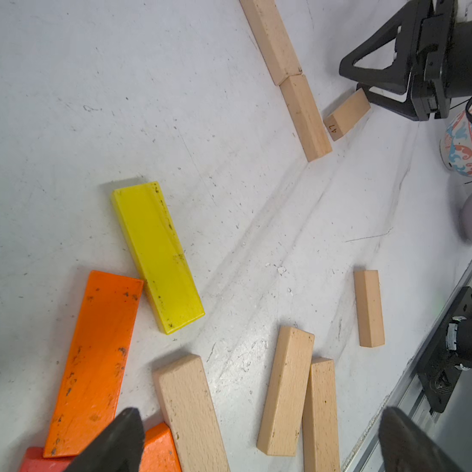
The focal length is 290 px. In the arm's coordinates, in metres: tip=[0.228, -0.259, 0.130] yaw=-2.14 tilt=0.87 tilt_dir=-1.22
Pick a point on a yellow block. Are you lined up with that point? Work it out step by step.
Yellow block: at (159, 257)
Going straight down, the gripper lands at: (157, 372)
Error right in the picture ≈ -0.005 m
Error up in the picture ≈ 0.066 m
Picture right, in the arm's axes = (cos(yaw), sin(yaw)) = (cos(-2.14), sin(-2.14)) = (-0.539, -0.842)
Picture up, in the arm's axes = (-sin(yaw), cos(yaw)) = (0.842, -0.539)
Move = error right × picture right + error up × picture up = -0.005 × (-0.539, -0.842) + 0.066 × (0.842, -0.539) = (0.058, -0.031) m
Target = tip + move = (0.228, -0.259) + (0.058, -0.031) = (0.286, -0.290) m
Length of the move = √(0.058² + (-0.031)²) = 0.066 m
Lined up (within 0.02 m)? 0.066 ≥ 0.02, so no
